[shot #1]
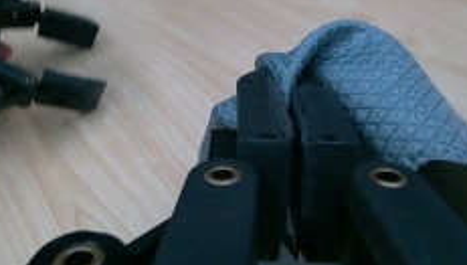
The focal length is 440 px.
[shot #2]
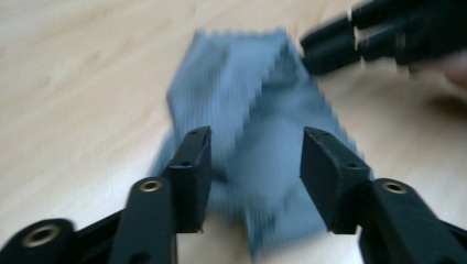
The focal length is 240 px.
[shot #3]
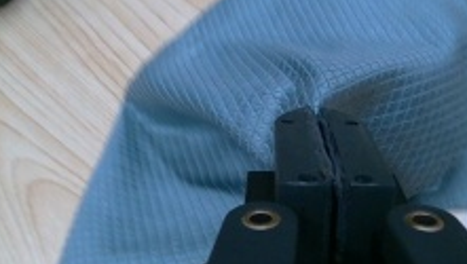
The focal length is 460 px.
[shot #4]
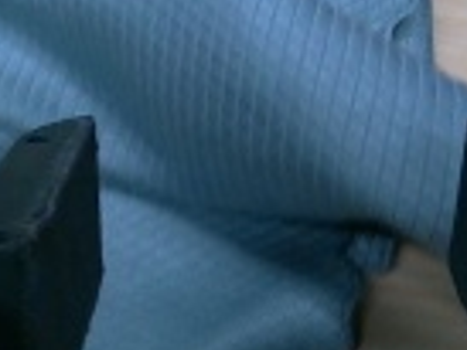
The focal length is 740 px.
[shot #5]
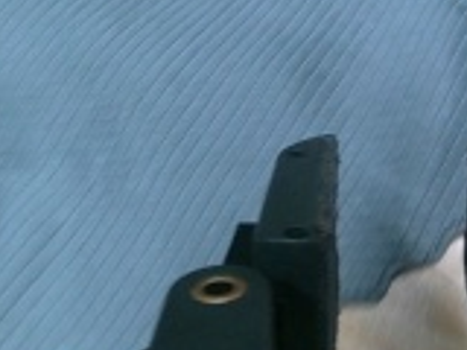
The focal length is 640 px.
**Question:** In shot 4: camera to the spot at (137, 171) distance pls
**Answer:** 14.3 cm

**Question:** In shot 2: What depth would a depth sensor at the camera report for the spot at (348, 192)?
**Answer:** 7.2 cm

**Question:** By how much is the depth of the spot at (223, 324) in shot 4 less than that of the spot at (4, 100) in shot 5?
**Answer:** 2.4 cm

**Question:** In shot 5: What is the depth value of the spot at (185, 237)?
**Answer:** 13.0 cm

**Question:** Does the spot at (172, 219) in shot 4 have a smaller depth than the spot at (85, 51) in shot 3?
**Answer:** Yes

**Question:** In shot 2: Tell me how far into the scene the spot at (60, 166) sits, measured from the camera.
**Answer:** 17.5 cm

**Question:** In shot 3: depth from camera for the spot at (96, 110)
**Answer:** 19.7 cm

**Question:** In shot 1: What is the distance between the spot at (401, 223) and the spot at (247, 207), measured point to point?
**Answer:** 2.2 cm

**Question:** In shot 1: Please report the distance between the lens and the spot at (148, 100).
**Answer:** 29.3 cm

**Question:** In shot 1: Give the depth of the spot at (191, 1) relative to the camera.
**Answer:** 35.3 cm

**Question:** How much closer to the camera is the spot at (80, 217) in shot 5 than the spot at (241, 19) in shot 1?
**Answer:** 18.9 cm

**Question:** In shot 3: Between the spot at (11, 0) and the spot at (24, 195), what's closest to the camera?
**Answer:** The spot at (24, 195)

